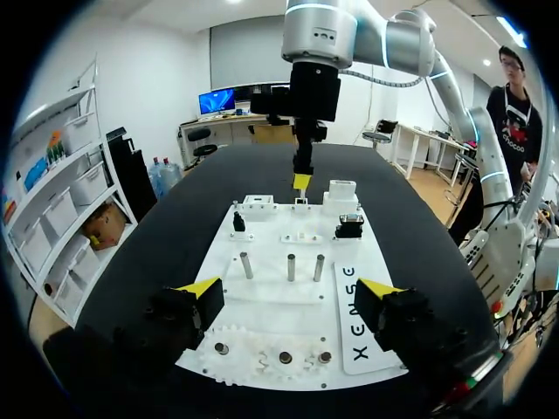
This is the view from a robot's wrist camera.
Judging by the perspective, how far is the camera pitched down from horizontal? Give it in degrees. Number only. 34
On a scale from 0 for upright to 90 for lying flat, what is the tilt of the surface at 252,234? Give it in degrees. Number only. 88
